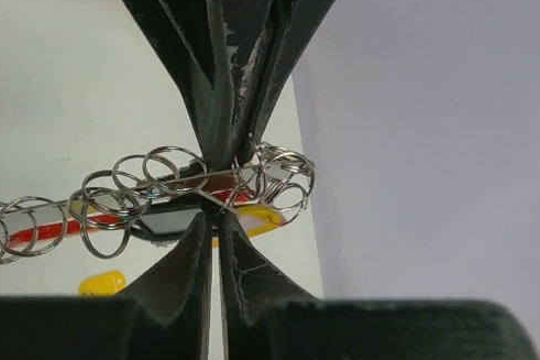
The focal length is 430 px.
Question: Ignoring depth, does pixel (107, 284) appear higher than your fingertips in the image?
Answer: No.

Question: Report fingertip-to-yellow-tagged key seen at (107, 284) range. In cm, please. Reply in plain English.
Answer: The separation between the fingertips and the yellow-tagged key seen at (107, 284) measures 25.8 cm.

